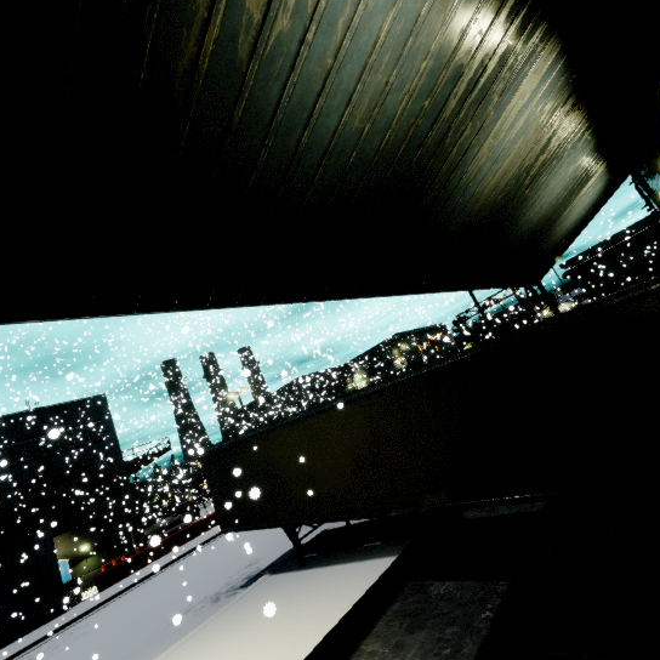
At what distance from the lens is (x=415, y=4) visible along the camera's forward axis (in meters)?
4.17

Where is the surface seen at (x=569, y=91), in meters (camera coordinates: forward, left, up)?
(8.09, -5.08, 5.07)

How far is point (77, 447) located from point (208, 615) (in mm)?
29236

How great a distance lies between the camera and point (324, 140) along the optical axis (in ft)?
15.2

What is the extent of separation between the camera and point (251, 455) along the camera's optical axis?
12.0m

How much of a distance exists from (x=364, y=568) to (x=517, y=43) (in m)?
10.6

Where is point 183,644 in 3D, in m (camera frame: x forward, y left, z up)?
(9.65, 3.53, -7.55)

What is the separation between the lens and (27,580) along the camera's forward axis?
2297 cm

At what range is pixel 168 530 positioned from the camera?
129 feet

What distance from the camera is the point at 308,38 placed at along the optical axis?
3646 millimetres

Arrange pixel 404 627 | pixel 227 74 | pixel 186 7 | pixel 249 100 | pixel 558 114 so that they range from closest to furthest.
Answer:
pixel 186 7, pixel 227 74, pixel 249 100, pixel 404 627, pixel 558 114

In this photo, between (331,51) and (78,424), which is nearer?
(331,51)

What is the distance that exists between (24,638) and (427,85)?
1204 inches

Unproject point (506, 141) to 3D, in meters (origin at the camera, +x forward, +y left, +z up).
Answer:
(7.72, -3.56, 3.82)

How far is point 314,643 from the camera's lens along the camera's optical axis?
6.88m

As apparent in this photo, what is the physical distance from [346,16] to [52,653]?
2346cm

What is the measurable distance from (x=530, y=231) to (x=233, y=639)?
46.3 feet

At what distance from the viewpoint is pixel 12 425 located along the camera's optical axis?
31981 millimetres

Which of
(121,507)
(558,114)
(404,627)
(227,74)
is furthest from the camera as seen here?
(121,507)

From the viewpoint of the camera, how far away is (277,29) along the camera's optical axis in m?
3.40

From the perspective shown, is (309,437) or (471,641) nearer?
(471,641)

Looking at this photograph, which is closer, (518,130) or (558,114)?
(518,130)

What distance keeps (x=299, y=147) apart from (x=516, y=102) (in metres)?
4.96
